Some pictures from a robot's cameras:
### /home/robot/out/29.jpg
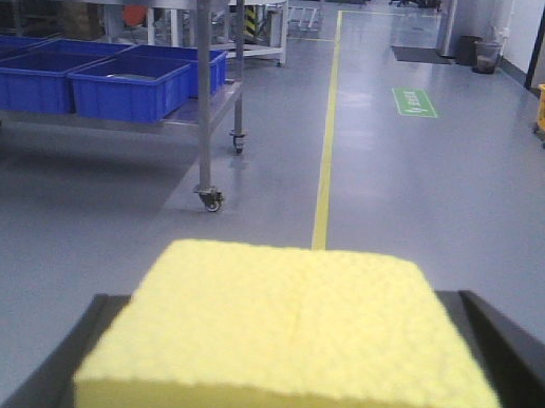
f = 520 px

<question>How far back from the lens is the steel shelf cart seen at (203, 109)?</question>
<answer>roughly 197.6 centimetres</answer>
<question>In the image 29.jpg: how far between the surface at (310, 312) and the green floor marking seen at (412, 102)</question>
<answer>roughly 381.5 centimetres</answer>
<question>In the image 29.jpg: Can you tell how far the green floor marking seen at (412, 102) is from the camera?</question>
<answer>roughly 369.4 centimetres</answer>
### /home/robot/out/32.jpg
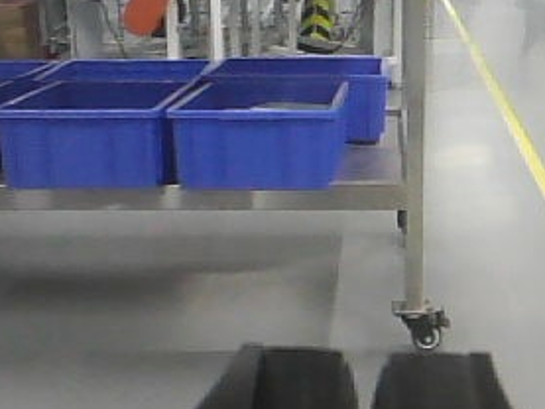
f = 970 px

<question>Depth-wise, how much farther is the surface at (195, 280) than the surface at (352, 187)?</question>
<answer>roughly 57.9 centimetres</answer>
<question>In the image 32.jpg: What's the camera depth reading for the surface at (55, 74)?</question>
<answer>roughly 257.3 centimetres</answer>
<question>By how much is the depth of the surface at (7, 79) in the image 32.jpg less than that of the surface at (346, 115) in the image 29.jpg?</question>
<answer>79.8 centimetres</answer>
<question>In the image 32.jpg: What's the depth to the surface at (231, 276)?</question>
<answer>roughly 262.8 centimetres</answer>
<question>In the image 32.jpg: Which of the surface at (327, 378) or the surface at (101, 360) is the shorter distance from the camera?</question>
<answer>the surface at (327, 378)</answer>
